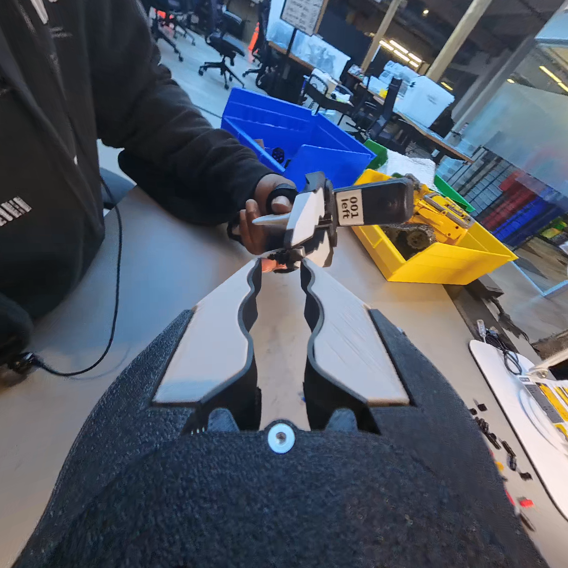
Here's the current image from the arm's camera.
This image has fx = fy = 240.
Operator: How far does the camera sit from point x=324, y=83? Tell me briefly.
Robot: Looks like 1.773 meters.
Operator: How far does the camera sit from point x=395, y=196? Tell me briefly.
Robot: Looks like 0.245 meters.
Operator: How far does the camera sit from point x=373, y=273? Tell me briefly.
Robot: Looks like 0.421 meters.
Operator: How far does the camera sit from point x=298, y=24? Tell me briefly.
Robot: Looks like 1.629 meters.
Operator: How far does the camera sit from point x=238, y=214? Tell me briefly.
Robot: Looks like 0.276 meters.
